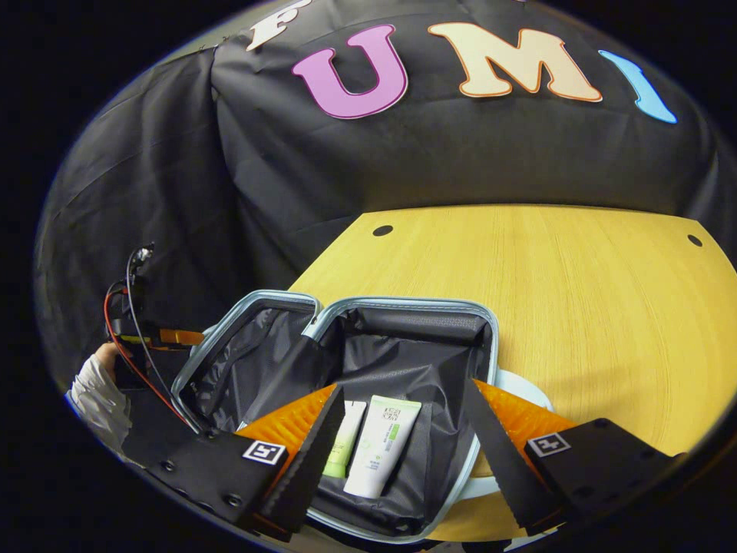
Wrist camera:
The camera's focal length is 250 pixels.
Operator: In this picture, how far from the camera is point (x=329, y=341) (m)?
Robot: About 0.326 m.
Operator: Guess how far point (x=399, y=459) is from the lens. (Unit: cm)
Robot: About 20.5 cm.
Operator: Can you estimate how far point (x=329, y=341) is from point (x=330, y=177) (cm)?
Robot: About 58.4 cm.
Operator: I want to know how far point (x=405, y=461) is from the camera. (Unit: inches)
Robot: About 7.8 in.
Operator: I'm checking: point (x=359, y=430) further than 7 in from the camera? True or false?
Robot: True.
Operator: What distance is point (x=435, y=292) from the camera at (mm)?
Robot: About 406 mm.
